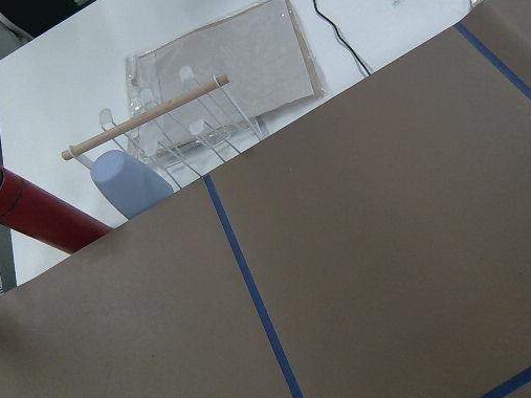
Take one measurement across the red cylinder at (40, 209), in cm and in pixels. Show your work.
Actual size ≈ 5.9 cm
Opposite edges: (26, 235), (49, 194)
Size in pixels = √((49 − 26)² + (235 − 194)²) = 47 px
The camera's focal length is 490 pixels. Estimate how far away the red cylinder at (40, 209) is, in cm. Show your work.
Depth = focal length × actual size ÷ size in pixels = 490 × 5.9 ÷ 47 = 61.5 cm
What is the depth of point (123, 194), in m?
0.645
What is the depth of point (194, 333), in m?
0.566
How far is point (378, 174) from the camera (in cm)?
59.2
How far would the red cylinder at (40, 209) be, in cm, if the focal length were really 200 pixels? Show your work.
Depth = focal length × actual size ÷ size in pixels = 200 × 5.9 ÷ 47 = 25.1 cm
